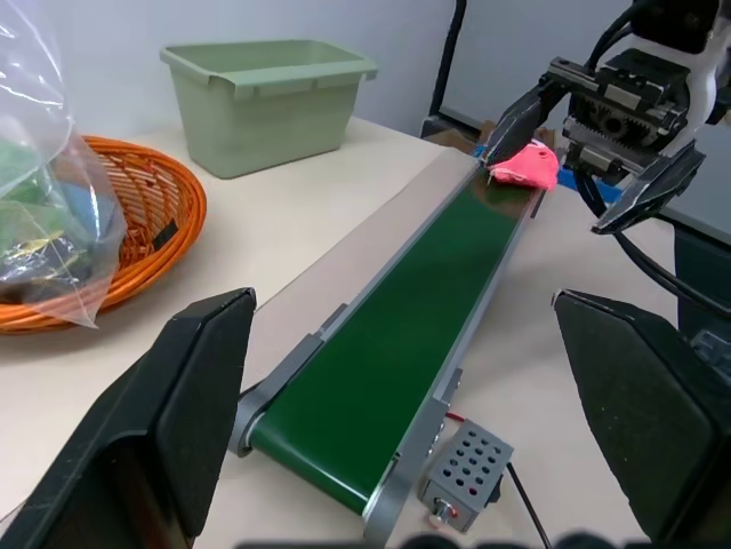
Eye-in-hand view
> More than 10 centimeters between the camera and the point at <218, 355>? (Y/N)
N
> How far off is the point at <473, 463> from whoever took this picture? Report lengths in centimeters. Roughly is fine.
roughly 30 centimeters
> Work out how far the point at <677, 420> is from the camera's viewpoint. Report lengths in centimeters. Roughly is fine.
roughly 6 centimeters
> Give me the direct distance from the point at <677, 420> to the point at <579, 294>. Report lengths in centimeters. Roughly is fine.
roughly 4 centimeters
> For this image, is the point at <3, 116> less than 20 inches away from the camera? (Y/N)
Y
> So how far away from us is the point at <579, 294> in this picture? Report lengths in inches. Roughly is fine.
roughly 4 inches
